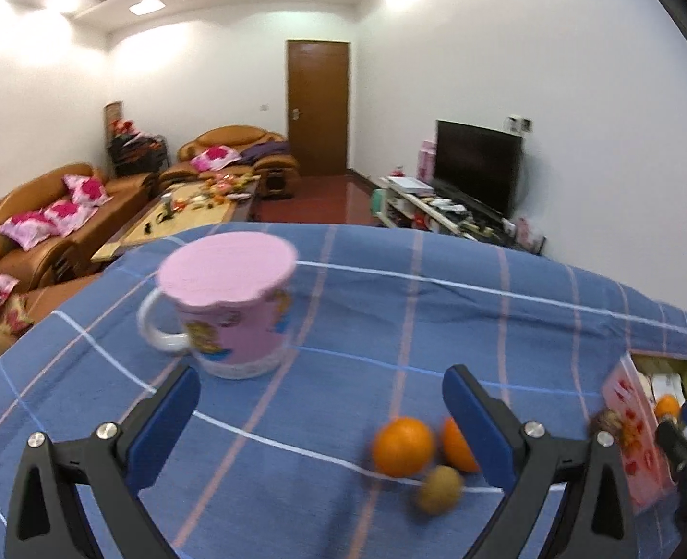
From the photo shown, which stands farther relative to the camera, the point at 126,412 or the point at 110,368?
the point at 110,368

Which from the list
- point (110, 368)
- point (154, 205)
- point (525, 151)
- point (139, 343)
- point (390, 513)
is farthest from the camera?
point (154, 205)

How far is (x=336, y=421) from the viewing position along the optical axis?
7.06 inches

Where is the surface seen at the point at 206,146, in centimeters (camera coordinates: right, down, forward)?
(-163.7, -163.4, 304.4)

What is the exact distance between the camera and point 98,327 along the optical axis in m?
0.194

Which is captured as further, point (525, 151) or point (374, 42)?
point (374, 42)

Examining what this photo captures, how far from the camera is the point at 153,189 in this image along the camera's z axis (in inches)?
104.44

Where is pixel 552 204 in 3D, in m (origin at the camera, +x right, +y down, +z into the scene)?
(1.059, -0.372, 1.168)

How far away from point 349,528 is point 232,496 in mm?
68

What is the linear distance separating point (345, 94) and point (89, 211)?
3.550 m

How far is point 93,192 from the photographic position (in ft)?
6.138

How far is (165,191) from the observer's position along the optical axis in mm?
1980

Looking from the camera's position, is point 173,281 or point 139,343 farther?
point 139,343

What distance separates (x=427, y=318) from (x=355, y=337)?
0.222ft

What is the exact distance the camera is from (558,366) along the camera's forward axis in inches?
8.47

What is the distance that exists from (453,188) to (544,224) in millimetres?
679

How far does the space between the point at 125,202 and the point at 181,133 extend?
5.820 ft

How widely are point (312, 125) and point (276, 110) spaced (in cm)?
55.8

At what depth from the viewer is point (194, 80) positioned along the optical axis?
2.888 m

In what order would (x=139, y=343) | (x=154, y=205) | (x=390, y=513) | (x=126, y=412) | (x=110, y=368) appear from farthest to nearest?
(x=154, y=205)
(x=139, y=343)
(x=110, y=368)
(x=126, y=412)
(x=390, y=513)

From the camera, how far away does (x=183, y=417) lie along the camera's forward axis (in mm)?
81

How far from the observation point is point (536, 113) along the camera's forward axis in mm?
1117

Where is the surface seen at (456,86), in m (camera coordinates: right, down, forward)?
(0.851, -1.397, 1.690)
